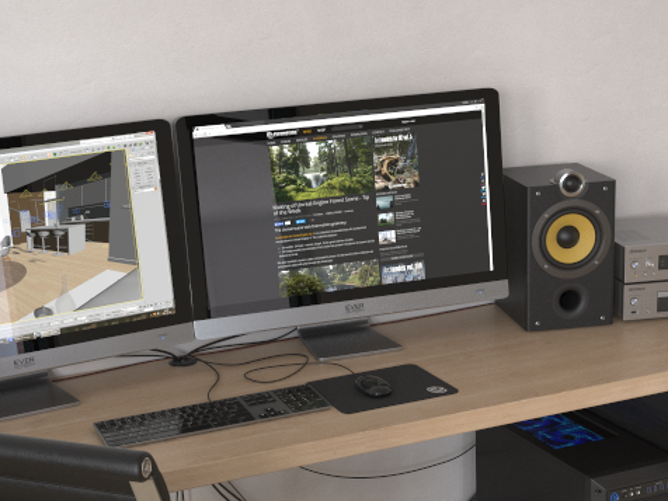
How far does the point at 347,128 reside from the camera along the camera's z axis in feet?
8.62

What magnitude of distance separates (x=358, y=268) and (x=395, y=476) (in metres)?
0.62

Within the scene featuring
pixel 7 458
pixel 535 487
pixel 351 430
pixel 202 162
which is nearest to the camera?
pixel 7 458

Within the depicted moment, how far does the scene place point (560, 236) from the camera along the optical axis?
9.08ft

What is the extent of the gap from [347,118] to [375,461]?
0.86 metres

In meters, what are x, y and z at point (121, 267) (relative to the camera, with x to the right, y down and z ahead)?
(-0.43, 0.03, 2.47)

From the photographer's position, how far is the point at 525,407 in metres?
2.38

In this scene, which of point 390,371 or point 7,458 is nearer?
point 7,458

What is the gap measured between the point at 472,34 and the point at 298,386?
3.07 feet

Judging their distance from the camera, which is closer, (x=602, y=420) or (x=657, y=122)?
(x=602, y=420)

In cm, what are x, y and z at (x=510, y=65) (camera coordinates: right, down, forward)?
(40, -42, 291)

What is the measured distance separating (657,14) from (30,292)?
5.39ft

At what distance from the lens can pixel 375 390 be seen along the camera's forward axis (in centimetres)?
240

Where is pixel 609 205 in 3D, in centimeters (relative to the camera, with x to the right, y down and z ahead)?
(59, -10, 275)

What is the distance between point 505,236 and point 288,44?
634 mm

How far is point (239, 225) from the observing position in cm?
257

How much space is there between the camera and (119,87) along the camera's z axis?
2541 millimetres

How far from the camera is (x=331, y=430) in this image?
2.26 metres

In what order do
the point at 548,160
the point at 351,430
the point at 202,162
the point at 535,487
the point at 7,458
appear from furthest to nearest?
1. the point at 548,160
2. the point at 535,487
3. the point at 202,162
4. the point at 351,430
5. the point at 7,458

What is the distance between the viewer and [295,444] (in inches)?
86.7

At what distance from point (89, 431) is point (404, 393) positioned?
61 cm

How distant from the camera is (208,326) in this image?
257 cm

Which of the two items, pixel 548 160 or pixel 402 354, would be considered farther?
pixel 548 160
